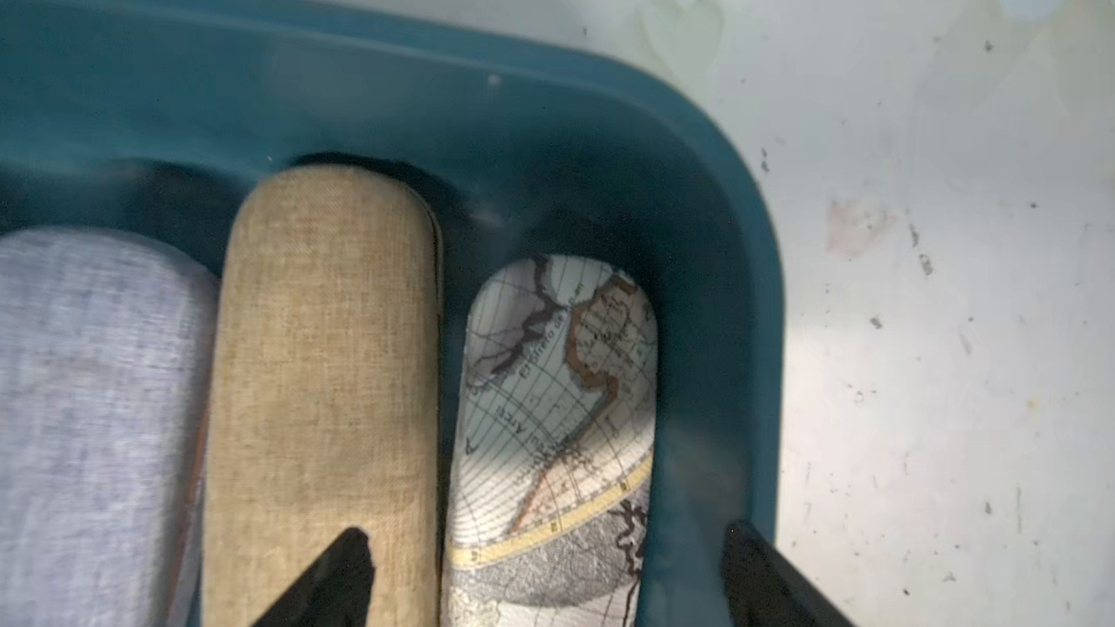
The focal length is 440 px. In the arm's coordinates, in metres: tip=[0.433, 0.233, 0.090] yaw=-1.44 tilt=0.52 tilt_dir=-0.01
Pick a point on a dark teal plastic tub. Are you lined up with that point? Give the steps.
Dark teal plastic tub: pixel (697, 204)
Going straight down, the gripper lands at: (524, 480)
Offset right in the picture ~ 0.043 m
Offset up in the picture ~ 0.072 m
Picture right, in the arm's axes = (cos(yaw), sin(yaw)) = (cos(-1.44), sin(-1.44)) = (0.130, -0.991)
Picture up, in the arm's axes = (-sin(yaw), cos(yaw)) = (0.991, 0.130)
Move = offset right * picture right + offset up * picture up = 0.043 * (0.130, -0.991) + 0.072 * (0.991, 0.130) = (0.077, -0.033) m
New position = tip + move = (0.433, 0.233) + (0.077, -0.033) = (0.510, 0.200) m
Length of the move = sqrt(0.077**2 + (-0.033)**2) = 0.084 m
Lined up (within 0.02 m)? 0.084 >= 0.02, so no
